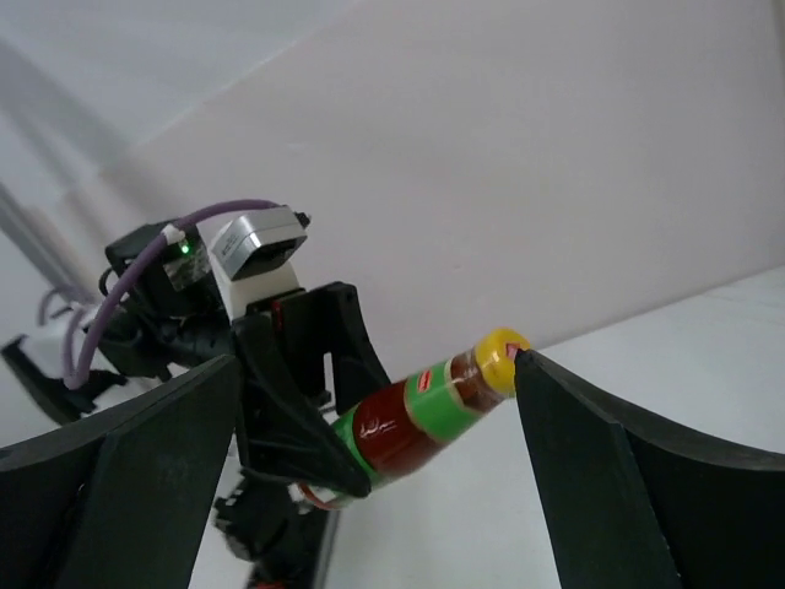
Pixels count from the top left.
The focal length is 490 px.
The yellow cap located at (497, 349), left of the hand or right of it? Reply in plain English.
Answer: The yellow cap located at (497, 349) is positioned to the gripper's right.
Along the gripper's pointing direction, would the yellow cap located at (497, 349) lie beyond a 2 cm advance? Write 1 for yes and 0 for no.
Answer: 1
